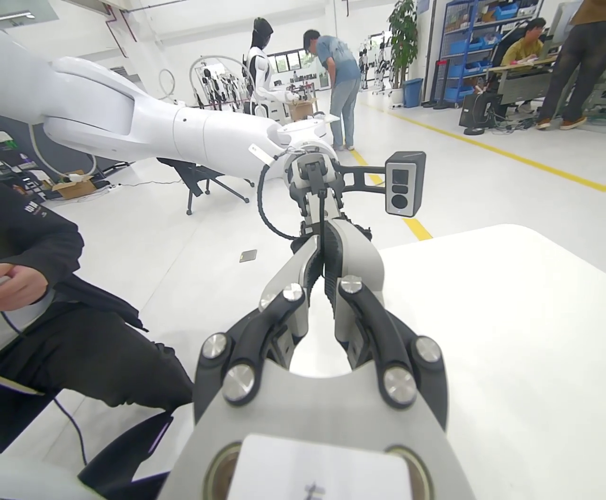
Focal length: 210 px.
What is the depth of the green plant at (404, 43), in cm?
390.1
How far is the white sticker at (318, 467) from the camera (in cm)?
4.3
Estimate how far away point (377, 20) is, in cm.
528.3
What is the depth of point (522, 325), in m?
0.341
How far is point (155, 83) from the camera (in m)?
5.385
